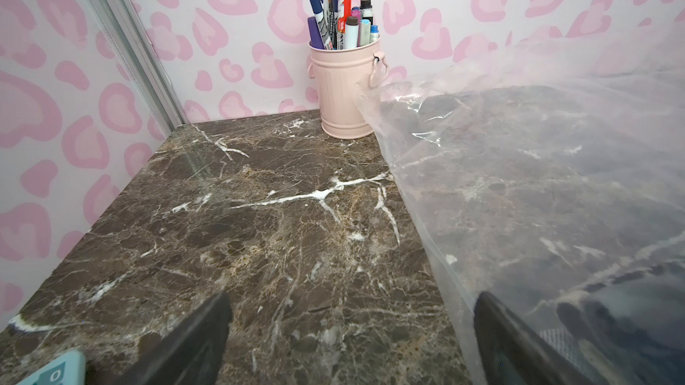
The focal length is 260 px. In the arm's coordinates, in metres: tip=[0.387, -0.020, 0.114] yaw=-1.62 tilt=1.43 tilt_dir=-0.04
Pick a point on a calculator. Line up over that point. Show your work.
Calculator: pixel (54, 372)
Going straight down, the gripper lands: below the picture
Gap right in the picture ~ -0.190 m
Gap up in the picture ~ 0.011 m
Picture right, in the arm's axes = (cos(yaw), sin(yaw)) = (cos(-1.62), sin(-1.62)) = (-0.049, -0.999)
Picture up, in the arm's axes = (-sin(yaw), cos(yaw)) = (0.999, -0.049)
Move = gap right * picture right + gap up * picture up = -0.190 * (-0.049, -0.999) + 0.011 * (0.999, -0.049) = (0.020, 0.189) m
New position = tip + move = (0.387, -0.020) + (0.020, 0.189) = (0.407, 0.169) m
Length of the move = sqrt(0.020**2 + 0.189**2) = 0.190 m
Already lined up (within 0.02 m)? 0.190 >= 0.02, so no
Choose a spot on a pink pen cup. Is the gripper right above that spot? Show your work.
Pink pen cup: pixel (345, 91)
Going straight down, the gripper lands: below the picture
Gap right in the picture ~ -0.007 m
Gap up in the picture ~ 0.277 m
Picture right, in the arm's axes = (cos(yaw), sin(yaw)) = (cos(-1.62), sin(-1.62)) = (-0.049, -0.999)
Picture up, in the arm's axes = (-sin(yaw), cos(yaw)) = (0.999, -0.049)
Move = gap right * picture right + gap up * picture up = -0.007 * (-0.049, -0.999) + 0.277 * (0.999, -0.049) = (0.277, -0.007) m
New position = tip + move = (0.387, -0.020) + (0.277, -0.007) = (0.664, -0.027) m
Length of the move = sqrt(0.277**2 + (-0.007)**2) = 0.277 m
Lined up (within 0.02 m)? 0.277 >= 0.02, so no
